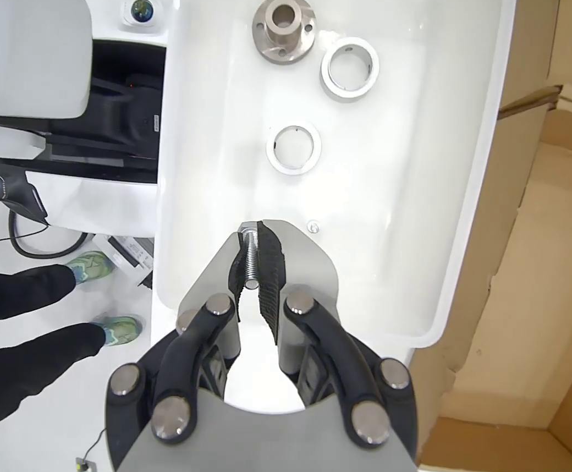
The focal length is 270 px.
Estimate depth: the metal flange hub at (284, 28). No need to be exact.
21 cm
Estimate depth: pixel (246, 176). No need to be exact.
25 cm
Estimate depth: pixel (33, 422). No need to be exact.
113 cm
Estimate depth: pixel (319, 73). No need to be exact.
24 cm
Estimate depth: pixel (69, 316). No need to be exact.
101 cm
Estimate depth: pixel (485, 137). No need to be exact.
15 cm
